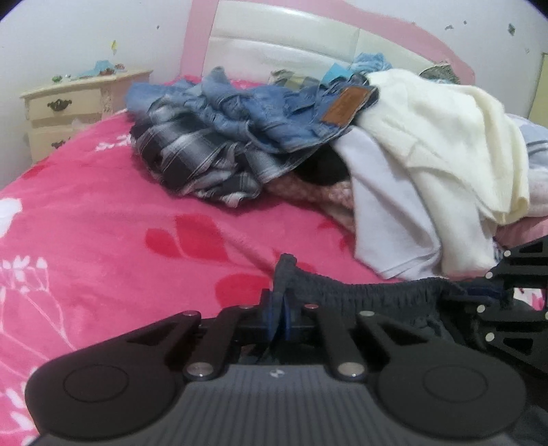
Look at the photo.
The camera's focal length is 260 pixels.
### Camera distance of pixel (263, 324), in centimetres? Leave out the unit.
9.7

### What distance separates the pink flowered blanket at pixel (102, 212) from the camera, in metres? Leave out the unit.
0.229

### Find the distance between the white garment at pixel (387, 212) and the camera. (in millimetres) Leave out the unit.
250

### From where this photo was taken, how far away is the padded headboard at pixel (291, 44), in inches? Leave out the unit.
35.9

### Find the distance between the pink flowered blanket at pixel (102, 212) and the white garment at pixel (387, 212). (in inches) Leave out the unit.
11.9

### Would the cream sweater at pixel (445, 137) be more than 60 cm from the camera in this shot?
nope

